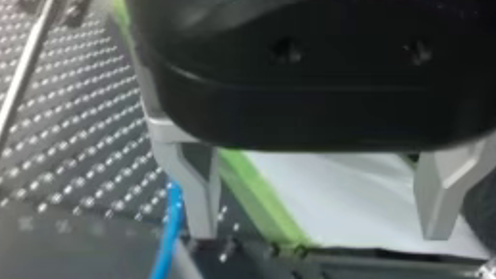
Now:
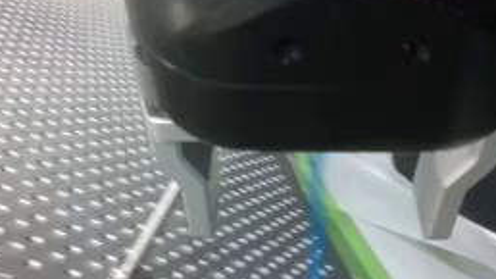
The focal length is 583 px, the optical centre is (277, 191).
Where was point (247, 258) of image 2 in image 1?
[106, 162]
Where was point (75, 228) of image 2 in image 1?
out of view
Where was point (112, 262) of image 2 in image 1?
out of view
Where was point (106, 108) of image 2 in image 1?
out of view
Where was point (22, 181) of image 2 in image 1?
out of view
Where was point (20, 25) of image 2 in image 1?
out of view
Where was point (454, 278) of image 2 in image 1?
[311, 159]
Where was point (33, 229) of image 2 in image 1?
out of view
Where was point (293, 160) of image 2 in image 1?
hidden
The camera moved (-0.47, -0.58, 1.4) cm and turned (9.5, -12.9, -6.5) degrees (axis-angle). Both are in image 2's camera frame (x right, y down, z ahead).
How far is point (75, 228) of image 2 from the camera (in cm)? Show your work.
Same point in image 1: out of view, so can't triangulate
Depth ~ 33.2 cm
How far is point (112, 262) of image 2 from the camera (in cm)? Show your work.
Same point in image 1: out of view, so can't triangulate
Depth ~ 32.1 cm
